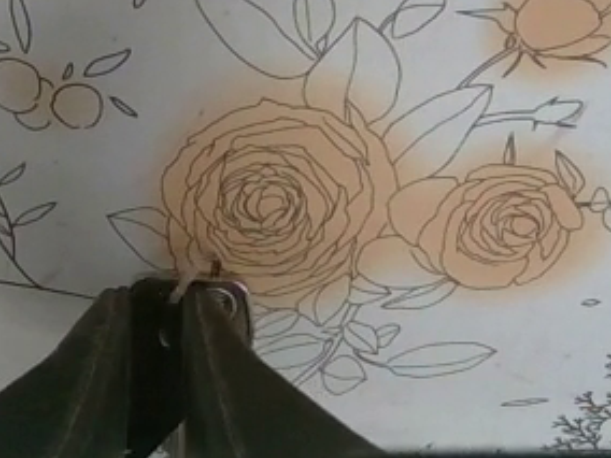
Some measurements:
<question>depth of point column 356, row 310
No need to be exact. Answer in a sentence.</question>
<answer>The z-distance from the camera to point column 356, row 310 is 0.16 m.</answer>
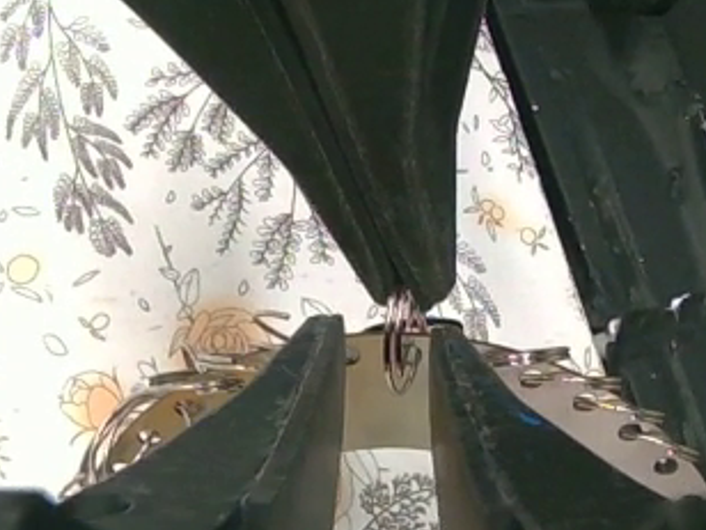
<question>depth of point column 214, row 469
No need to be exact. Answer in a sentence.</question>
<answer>The z-distance from the camera to point column 214, row 469 is 0.09 m.</answer>
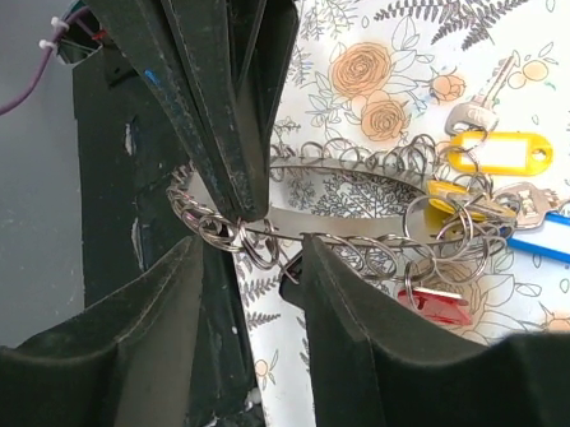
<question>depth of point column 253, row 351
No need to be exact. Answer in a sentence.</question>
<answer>The z-distance from the camera to point column 253, row 351 is 0.29 m.</answer>
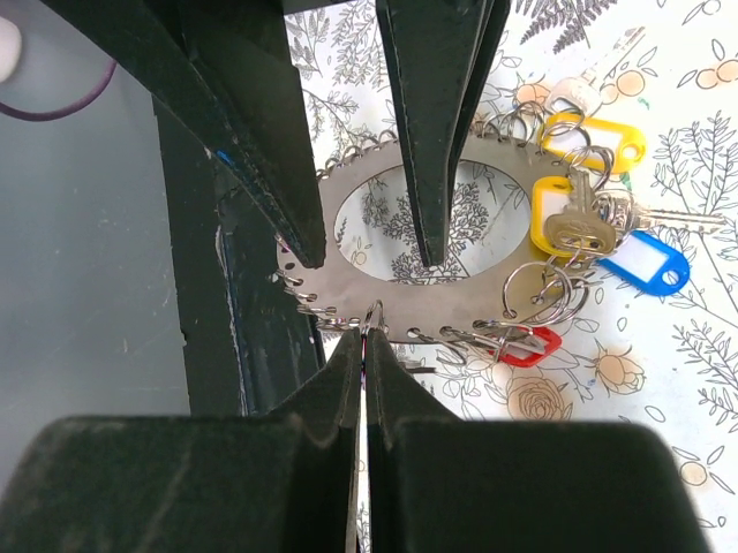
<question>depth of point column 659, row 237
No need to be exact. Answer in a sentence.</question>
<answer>The z-distance from the camera to point column 659, row 237 is 0.20 m.</answer>
